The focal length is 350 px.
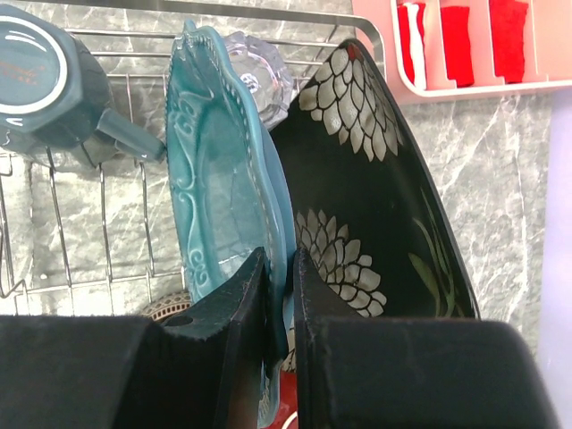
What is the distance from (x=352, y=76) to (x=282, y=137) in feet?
0.260

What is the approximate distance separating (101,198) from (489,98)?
0.456 meters

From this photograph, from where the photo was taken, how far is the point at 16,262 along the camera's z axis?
0.295 m

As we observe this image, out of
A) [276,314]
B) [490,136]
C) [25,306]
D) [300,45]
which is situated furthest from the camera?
[490,136]

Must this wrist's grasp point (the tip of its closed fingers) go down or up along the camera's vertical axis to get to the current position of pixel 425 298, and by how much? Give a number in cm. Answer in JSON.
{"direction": "down", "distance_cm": 2.9}

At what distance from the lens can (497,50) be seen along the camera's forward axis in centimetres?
35.5

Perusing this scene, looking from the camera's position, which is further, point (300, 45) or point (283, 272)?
point (300, 45)

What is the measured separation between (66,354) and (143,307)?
32.6 centimetres

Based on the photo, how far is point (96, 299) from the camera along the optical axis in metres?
0.315

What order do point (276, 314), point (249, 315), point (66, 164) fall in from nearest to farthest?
point (249, 315) → point (276, 314) → point (66, 164)

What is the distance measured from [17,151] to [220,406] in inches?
8.08

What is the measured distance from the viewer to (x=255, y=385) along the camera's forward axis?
10.1 cm

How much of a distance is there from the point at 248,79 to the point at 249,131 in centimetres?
11.6

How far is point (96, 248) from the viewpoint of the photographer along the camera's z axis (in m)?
0.313

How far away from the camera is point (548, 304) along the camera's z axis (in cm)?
49.6

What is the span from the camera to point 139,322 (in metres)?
0.036

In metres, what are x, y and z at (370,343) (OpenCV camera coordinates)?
(0.007, 0.012, 0.033)

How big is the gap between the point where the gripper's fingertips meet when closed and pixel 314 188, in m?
0.132

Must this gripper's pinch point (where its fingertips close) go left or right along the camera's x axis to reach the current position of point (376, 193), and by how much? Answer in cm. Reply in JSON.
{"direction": "right", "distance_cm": 5.8}

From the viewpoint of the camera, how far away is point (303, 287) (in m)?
0.099

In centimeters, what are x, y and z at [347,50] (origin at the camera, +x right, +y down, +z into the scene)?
(3.3, -10.0, 21.5)

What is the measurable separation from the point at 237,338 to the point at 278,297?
0.172ft

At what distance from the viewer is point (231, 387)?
0.211 feet

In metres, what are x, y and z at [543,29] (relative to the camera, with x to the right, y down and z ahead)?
(0.268, -0.195, 0.371)

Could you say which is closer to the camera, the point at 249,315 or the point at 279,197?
the point at 249,315

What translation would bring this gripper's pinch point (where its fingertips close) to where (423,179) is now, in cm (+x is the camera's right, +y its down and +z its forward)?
(7.5, -3.6, 3.7)
